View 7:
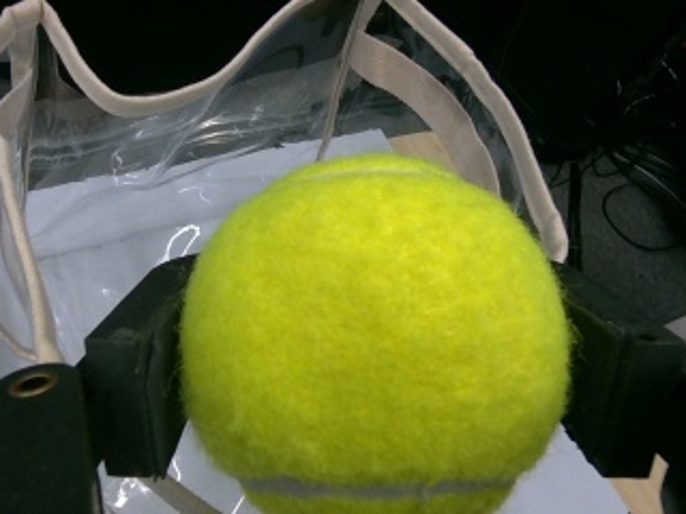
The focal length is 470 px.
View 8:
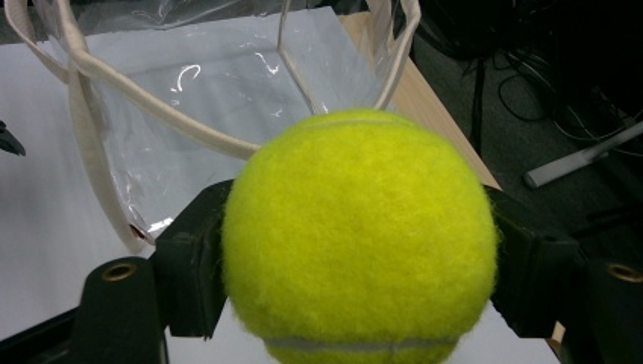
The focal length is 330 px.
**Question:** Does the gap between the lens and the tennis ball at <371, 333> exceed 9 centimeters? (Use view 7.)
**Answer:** No.

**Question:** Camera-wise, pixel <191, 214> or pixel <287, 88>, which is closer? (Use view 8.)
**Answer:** Pixel <191, 214>.

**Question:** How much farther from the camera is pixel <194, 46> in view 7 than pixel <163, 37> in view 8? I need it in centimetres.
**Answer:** 36.4 centimeters.

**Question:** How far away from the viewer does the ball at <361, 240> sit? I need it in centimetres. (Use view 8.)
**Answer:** ~5.9 centimeters.

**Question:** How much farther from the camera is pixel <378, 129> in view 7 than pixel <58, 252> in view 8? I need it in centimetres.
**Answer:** 22.3 centimeters.

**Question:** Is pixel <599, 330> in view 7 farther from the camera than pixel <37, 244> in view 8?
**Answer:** No.

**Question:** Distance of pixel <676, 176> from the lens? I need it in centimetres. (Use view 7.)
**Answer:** ~161.8 centimeters.

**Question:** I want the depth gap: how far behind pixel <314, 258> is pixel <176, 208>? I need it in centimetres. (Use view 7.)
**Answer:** ~32.5 centimeters.

